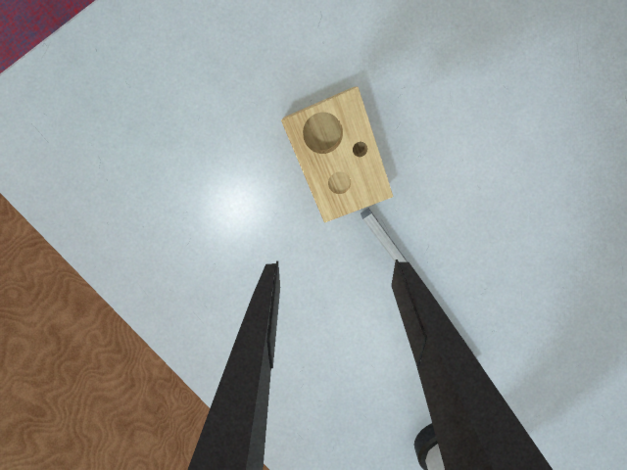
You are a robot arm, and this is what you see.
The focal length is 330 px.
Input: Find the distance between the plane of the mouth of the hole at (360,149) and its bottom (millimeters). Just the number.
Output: 15
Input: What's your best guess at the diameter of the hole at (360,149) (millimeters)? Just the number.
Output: 11
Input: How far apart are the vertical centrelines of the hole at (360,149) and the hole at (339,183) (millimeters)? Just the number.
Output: 30
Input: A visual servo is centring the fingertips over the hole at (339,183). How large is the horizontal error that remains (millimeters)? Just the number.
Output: 16
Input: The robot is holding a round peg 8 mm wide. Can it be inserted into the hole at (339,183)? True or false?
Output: True
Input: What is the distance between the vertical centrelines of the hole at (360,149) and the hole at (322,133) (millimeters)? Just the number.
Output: 31
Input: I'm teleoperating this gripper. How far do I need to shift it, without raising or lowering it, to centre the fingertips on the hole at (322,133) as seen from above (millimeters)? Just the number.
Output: 30
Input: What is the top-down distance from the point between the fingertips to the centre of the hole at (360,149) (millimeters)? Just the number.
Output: 34
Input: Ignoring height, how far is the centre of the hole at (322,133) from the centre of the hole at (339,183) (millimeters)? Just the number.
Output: 40
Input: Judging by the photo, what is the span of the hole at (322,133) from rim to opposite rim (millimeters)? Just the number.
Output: 30
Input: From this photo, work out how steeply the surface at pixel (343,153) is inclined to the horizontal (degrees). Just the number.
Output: 0
